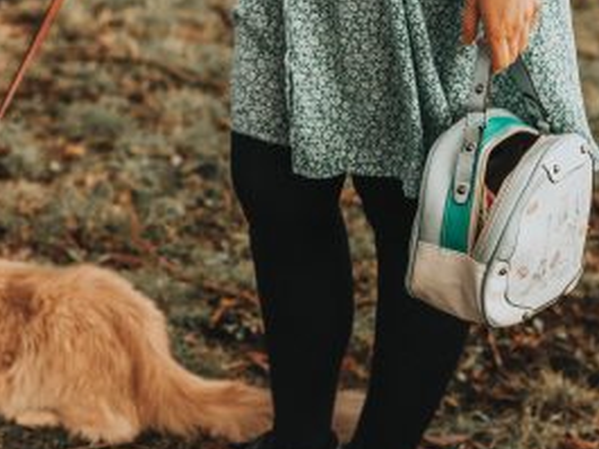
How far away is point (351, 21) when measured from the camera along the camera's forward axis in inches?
82.0

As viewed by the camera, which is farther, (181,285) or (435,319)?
(181,285)

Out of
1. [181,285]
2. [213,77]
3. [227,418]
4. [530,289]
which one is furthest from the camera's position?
[213,77]

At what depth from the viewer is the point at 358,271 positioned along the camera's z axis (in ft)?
12.6

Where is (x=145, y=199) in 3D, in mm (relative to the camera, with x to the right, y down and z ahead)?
(-521, -84, 4107)

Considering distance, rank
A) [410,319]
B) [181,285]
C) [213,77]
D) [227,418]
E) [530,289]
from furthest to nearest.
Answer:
[213,77]
[181,285]
[227,418]
[410,319]
[530,289]

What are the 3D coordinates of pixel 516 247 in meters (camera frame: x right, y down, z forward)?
(0.32, 0.03, 1.85)

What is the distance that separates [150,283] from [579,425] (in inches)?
50.9

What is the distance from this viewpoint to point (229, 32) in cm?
563

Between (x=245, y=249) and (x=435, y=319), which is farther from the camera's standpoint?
(x=245, y=249)

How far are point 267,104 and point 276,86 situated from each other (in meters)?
0.04

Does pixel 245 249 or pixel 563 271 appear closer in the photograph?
pixel 563 271

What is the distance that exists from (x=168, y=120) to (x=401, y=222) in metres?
2.57

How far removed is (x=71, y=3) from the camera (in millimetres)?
5902

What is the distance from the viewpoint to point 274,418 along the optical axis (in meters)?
2.58

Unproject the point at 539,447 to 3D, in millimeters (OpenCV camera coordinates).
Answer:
(575, 540, 2967)

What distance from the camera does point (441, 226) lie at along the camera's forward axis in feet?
6.24

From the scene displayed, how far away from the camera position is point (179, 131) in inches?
178

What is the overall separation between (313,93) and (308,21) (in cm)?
12

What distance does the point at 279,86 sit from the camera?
219cm

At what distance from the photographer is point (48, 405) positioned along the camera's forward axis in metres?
2.88

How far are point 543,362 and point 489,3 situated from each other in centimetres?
175

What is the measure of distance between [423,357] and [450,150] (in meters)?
0.51
